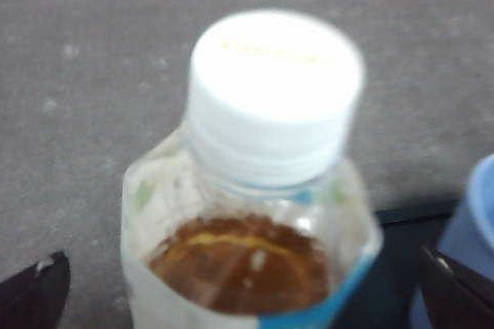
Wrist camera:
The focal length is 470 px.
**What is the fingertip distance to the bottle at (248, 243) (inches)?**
around 0.2 in

